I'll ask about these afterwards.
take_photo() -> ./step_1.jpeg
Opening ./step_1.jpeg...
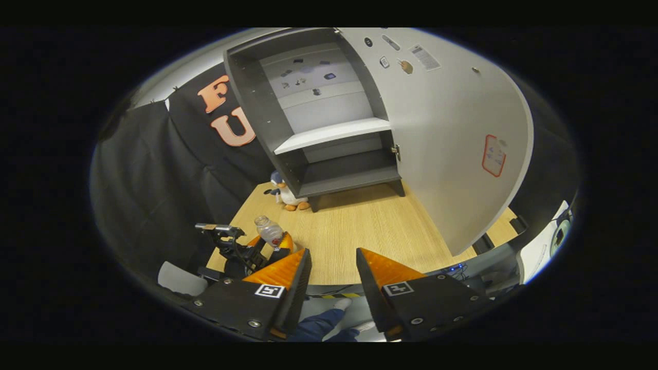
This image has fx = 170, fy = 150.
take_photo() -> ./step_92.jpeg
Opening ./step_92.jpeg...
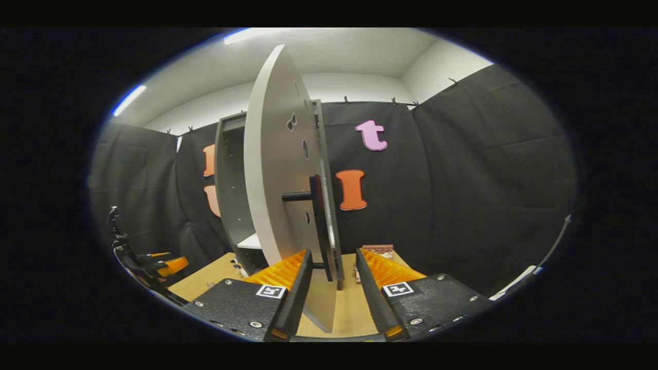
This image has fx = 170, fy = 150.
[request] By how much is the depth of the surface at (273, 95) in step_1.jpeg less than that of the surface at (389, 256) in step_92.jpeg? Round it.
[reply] 5 inches
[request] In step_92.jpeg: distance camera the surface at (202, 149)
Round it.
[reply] 40 inches
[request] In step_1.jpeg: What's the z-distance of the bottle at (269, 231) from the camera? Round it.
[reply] 15 inches
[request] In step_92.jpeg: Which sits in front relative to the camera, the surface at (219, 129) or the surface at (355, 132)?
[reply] the surface at (219, 129)
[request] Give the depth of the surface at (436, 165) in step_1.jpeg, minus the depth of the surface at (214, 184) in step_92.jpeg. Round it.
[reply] -30 inches
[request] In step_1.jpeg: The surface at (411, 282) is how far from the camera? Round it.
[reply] 3 inches
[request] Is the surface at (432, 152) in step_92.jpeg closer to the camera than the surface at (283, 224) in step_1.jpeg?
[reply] no
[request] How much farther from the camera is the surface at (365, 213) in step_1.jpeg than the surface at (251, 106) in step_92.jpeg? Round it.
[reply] 19 inches
